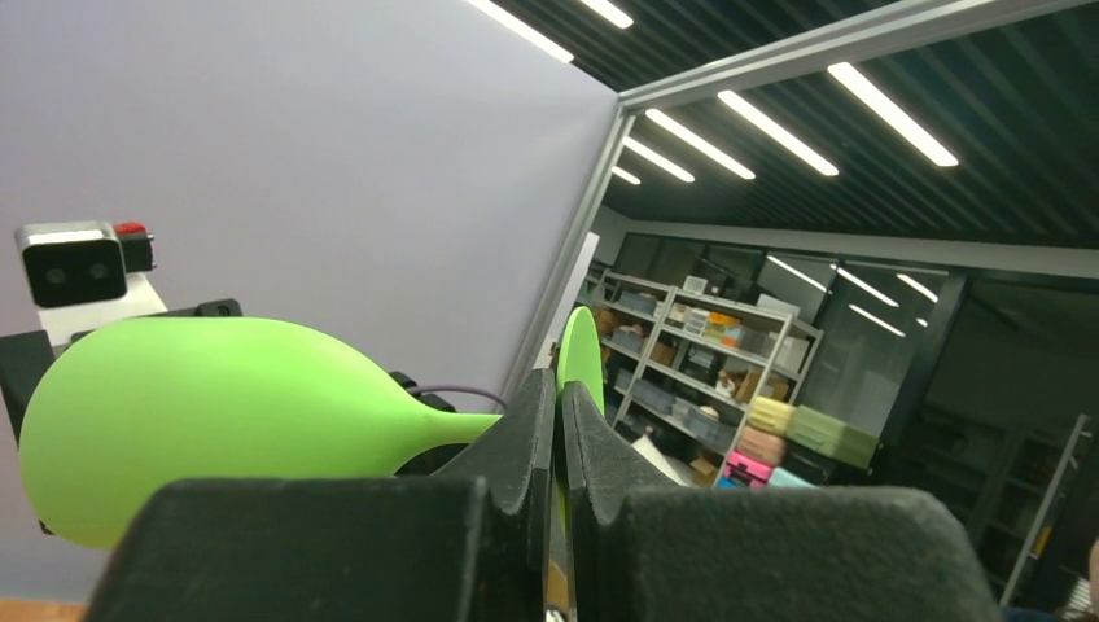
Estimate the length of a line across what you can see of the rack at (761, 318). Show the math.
Real span ≈ 122.3 cm
Edge pixels: (680, 432), (712, 297)
Apparent span = √((712 − 680)² + (432 − 297)²) = 139 px
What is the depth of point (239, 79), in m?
0.70
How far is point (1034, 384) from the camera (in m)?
3.55
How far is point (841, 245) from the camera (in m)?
4.54
